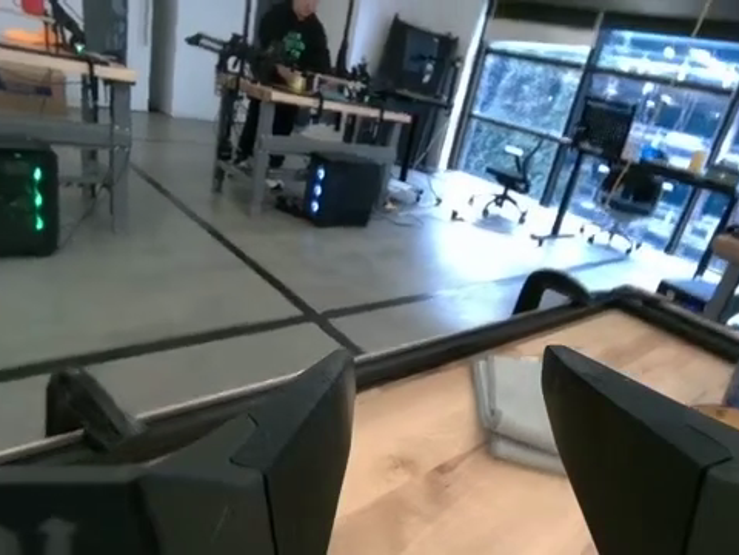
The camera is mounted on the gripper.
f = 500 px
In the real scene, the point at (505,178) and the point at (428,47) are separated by 153 cm, point to point.
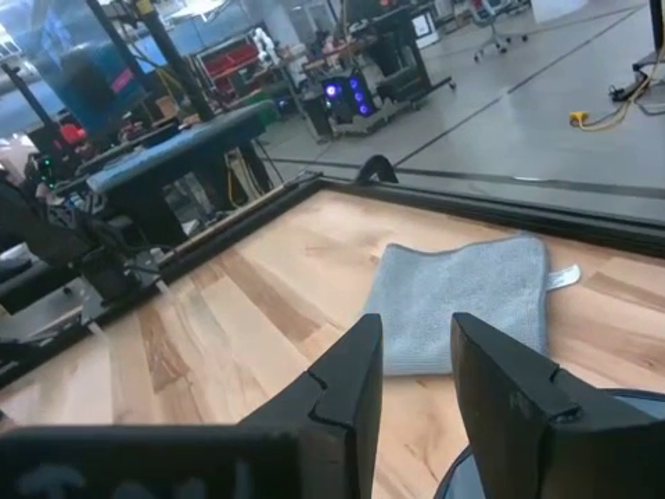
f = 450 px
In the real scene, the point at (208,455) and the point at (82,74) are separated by 125 cm, point to point.
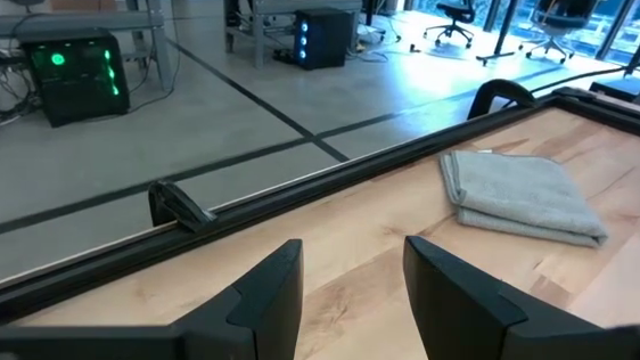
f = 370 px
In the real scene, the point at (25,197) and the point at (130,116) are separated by 87 cm, point to point.
